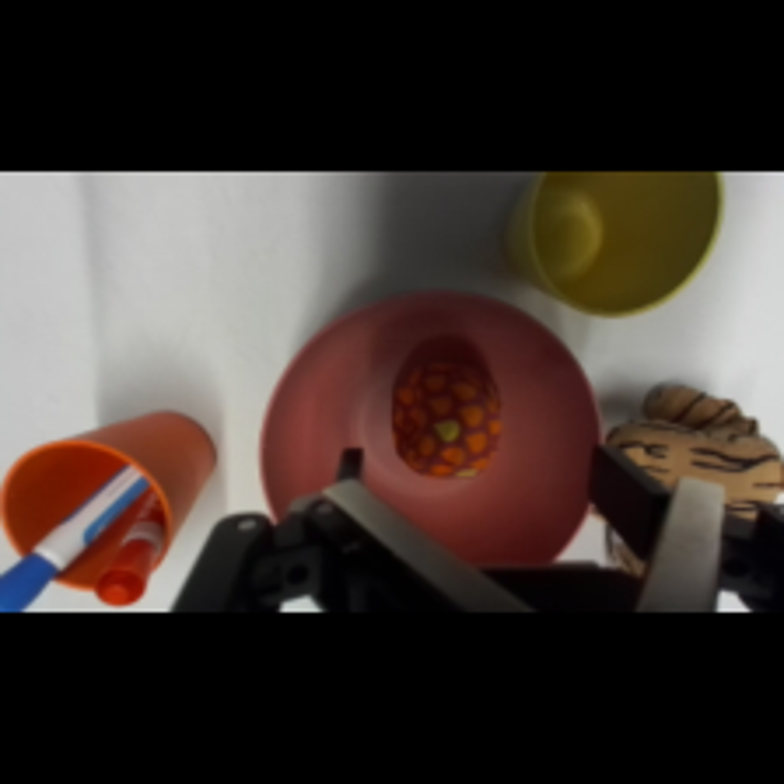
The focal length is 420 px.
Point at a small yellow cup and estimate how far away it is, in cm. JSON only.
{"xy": [621, 236], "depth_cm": 22.8}
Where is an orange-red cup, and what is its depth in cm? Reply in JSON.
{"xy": [176, 449], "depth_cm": 22.8}
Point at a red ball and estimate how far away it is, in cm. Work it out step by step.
Position in the image: (446, 411)
Edges: (446, 362), (446, 474)
Size in the image = 474 − 362 = 112 px
Actual size ≈ 6.1 cm
Distance from the camera = focal length × actual size ÷ size in the image = 420 × 6.1 ÷ 112 = 22.9 cm
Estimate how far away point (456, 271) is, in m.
0.251
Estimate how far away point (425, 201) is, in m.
0.241
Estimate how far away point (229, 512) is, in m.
0.285
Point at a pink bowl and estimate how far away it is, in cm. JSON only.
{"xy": [323, 421], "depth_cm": 25.2}
